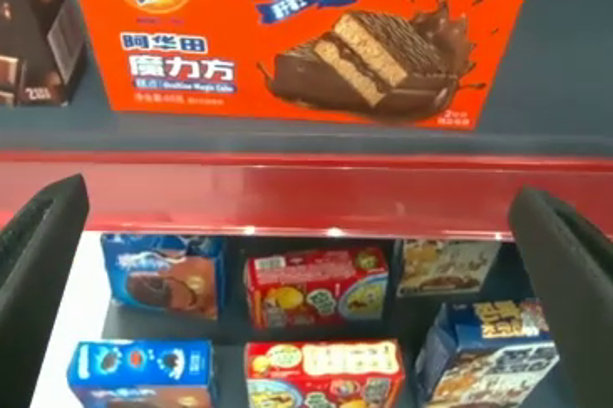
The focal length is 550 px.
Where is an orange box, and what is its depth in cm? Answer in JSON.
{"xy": [295, 24], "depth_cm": 20.1}
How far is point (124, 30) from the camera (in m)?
0.213
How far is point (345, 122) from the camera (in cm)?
23.1
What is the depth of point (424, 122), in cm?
22.4
